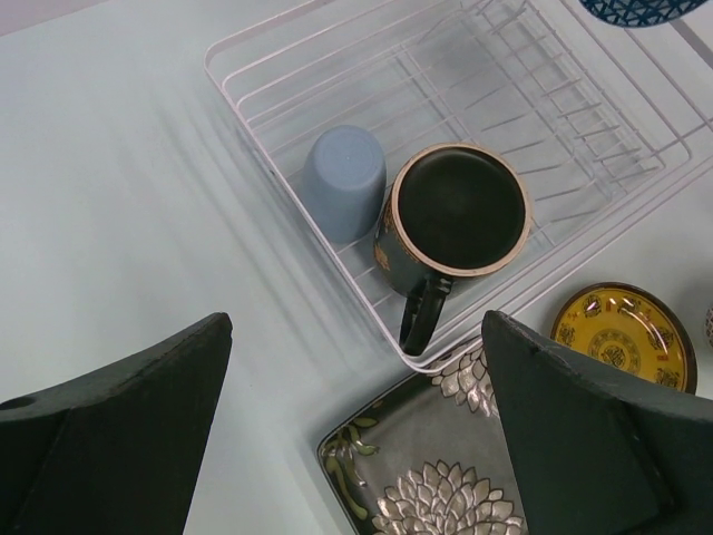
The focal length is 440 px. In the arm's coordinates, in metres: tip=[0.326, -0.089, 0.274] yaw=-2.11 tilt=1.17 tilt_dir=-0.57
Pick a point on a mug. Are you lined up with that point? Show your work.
Mug: pixel (453, 223)
Where the gripper would land if lowered vertically: (334, 370)
Error right in the picture ~ 0.081 m
Error up in the picture ~ 0.095 m
Picture right, in the arm's axes = (cos(yaw), sin(yaw)) = (cos(-2.11), sin(-2.11)) = (-0.513, -0.858)
Picture up, in the arm's axes = (-sin(yaw), cos(yaw)) = (0.858, -0.513)
Move = error right * picture right + error up * picture up = 0.081 * (-0.513, -0.858) + 0.095 * (0.858, -0.513) = (0.040, -0.118) m
Target = tip + move = (0.326, -0.089) + (0.040, -0.118) = (0.366, -0.207) m
Length of the move = sqrt(0.040**2 + (-0.118)**2) = 0.125 m
Lined up (within 0.02 m)? 0.125 >= 0.02, so no
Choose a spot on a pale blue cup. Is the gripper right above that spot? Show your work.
Pale blue cup: pixel (342, 190)
Where the gripper would land if lowered vertically: (334, 370)
Error right in the picture ~ 0.001 m
Error up in the picture ~ 0.119 m
Picture right, in the arm's axes = (cos(yaw), sin(yaw)) = (cos(-2.11), sin(-2.11)) = (-0.513, -0.858)
Picture up, in the arm's axes = (-sin(yaw), cos(yaw)) = (0.858, -0.513)
Move = error right * picture right + error up * picture up = 0.001 * (-0.513, -0.858) + 0.119 * (0.858, -0.513) = (0.102, -0.062) m
Target = tip + move = (0.326, -0.089) + (0.102, -0.062) = (0.428, -0.151) m
Length of the move = sqrt(0.102**2 + (-0.062)**2) = 0.119 m
Lined up (within 0.02 m)? 0.119 >= 0.02, so no
